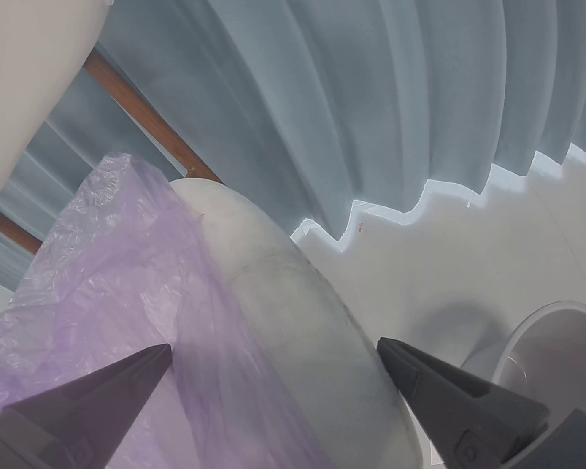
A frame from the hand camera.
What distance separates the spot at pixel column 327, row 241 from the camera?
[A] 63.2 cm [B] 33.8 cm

A

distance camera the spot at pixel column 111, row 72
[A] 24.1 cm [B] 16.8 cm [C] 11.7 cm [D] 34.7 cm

B

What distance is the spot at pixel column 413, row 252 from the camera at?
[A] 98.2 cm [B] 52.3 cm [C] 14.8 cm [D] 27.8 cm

B

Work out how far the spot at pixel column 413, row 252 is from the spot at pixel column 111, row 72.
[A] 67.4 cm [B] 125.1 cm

A

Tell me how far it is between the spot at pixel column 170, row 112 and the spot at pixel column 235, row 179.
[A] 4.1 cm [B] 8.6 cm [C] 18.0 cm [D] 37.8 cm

C

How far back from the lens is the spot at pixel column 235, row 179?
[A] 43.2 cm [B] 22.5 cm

A

